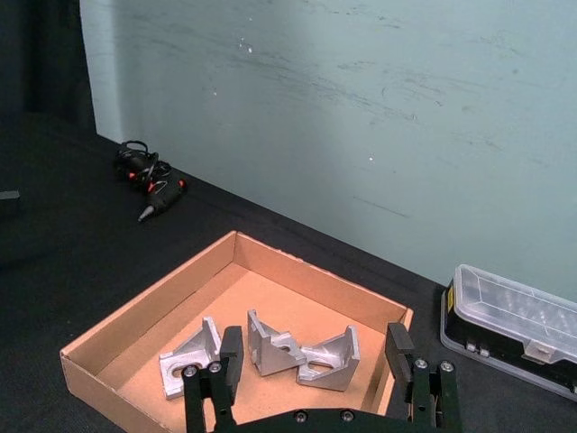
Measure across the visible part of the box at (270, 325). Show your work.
Real size ≈ 27.4 cm
Edge pixels: (69, 344), (411, 313)
Apparent size = √((411 − 69)² + (344 − 313)²) = 343 px
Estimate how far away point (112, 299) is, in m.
0.33
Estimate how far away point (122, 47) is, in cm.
92.9
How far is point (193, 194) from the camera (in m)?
0.52
